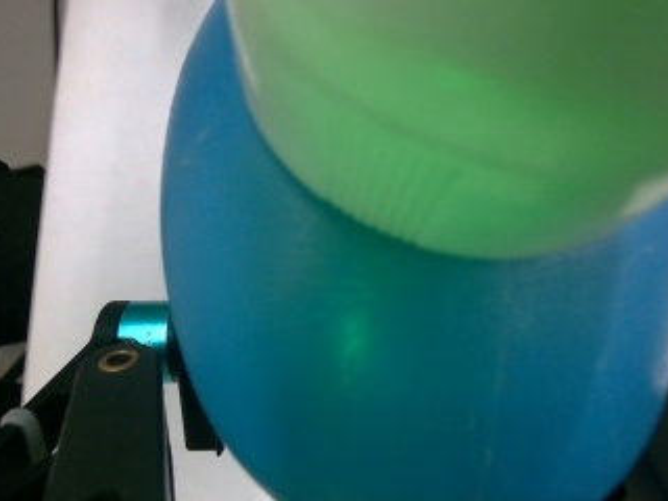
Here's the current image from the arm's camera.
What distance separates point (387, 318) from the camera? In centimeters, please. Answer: 6.1 centimeters.
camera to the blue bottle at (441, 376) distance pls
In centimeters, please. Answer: 6.0 centimeters.
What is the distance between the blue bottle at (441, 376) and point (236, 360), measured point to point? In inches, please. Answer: 1.1 inches.
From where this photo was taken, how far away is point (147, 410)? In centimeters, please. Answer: 6.5 centimeters.
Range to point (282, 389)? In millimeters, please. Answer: 62 millimeters.
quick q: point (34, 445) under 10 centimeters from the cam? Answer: Yep.
